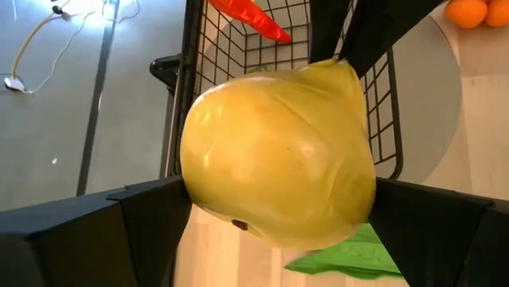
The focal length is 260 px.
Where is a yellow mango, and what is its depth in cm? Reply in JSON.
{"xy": [277, 155], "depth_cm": 8.2}
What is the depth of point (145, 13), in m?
0.436
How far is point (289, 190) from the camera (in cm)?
8.3
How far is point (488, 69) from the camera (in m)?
0.295
